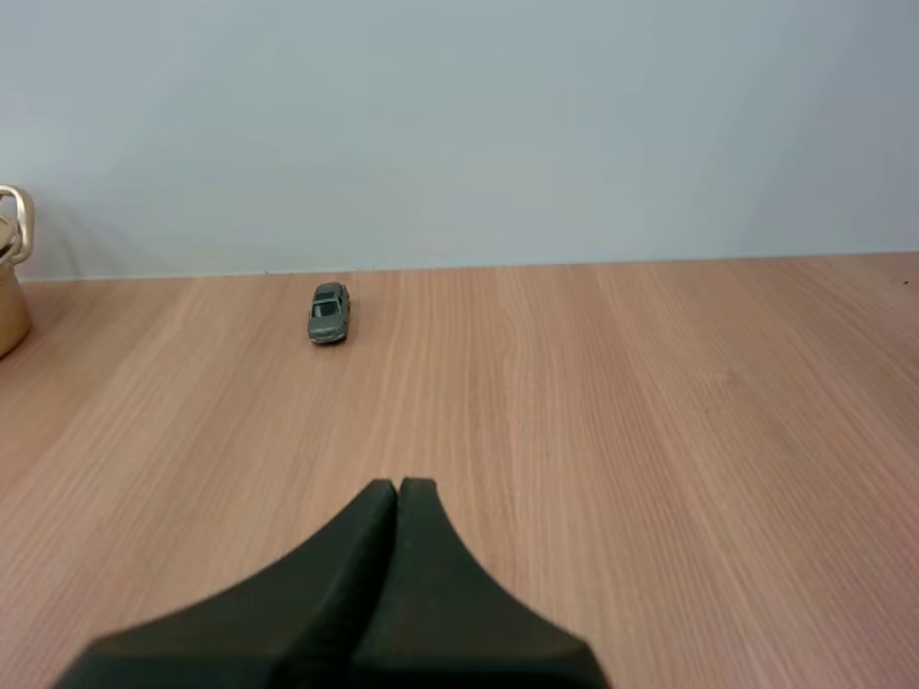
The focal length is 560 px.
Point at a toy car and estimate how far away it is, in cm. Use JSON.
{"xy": [329, 312], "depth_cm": 40.3}
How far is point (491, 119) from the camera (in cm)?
41.6
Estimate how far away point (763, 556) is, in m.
0.243
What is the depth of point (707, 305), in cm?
41.8
